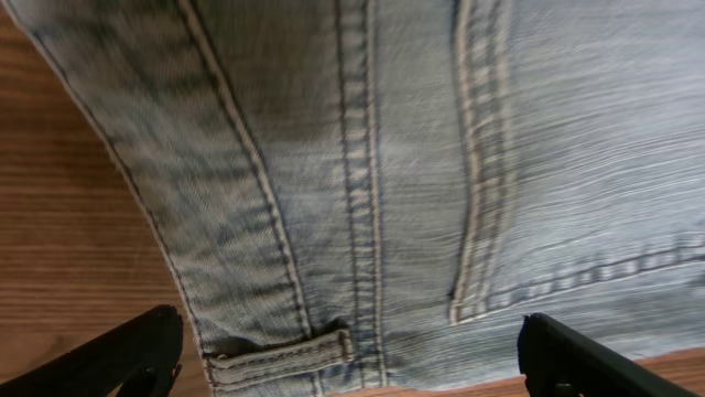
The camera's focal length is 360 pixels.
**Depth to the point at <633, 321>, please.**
Maybe 166 mm.

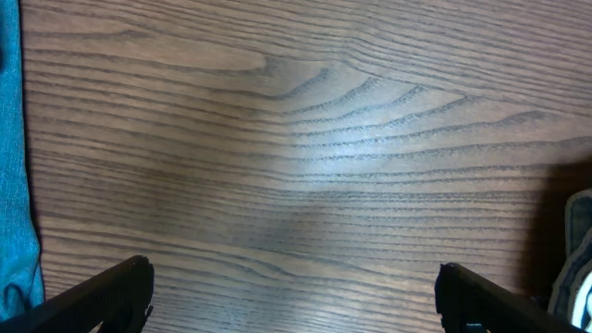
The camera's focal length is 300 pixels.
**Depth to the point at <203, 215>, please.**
Maybe 189 mm.

